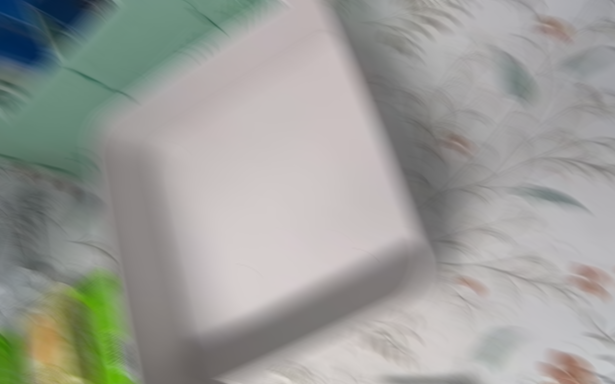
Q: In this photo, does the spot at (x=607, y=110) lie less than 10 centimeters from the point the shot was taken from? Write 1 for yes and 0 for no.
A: 0
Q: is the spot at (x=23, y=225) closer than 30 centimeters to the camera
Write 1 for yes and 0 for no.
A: 0
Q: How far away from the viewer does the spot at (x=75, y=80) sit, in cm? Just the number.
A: 34.1
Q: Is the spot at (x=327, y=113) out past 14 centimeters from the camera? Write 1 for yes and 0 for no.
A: 1
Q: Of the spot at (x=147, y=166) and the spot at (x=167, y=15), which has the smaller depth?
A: spot at (x=167, y=15)
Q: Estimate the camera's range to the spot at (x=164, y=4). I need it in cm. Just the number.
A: 32.8
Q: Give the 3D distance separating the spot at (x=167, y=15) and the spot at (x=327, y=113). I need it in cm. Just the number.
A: 12.4
